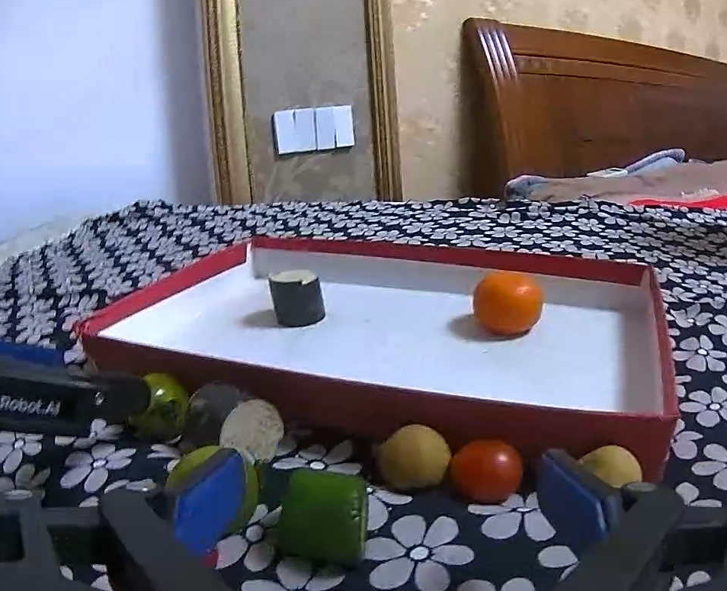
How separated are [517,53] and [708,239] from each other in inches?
37.99

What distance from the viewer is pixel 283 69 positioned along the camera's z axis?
1.122m

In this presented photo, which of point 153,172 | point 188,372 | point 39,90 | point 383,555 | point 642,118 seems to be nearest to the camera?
point 383,555

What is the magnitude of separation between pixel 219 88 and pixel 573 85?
927 millimetres

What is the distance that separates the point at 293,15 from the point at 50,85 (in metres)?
0.530

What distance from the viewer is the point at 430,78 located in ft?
4.303

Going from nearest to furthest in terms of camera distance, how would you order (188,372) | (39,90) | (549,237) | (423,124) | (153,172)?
(188,372) < (549,237) < (39,90) < (153,172) < (423,124)

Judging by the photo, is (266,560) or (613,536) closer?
(613,536)

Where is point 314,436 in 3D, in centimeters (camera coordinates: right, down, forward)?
(-2.3, 6.6, 26.1)

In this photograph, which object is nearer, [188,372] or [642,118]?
[188,372]

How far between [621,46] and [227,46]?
3.852 ft

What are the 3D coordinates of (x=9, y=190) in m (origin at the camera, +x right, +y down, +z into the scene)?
(-0.732, -0.223, 0.997)

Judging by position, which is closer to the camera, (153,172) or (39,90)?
(39,90)

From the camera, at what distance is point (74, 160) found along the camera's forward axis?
1056mm

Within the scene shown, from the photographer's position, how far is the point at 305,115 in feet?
3.811

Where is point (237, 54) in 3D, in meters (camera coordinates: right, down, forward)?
(-0.257, -0.486, 1.058)

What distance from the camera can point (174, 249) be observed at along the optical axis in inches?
24.89

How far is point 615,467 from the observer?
0.186m

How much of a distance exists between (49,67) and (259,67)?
44.9 centimetres

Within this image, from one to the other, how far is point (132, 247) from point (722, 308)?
62.8 cm

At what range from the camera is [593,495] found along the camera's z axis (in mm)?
97

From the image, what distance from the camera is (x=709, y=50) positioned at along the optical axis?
5.762ft

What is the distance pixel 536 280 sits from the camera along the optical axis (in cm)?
38.3
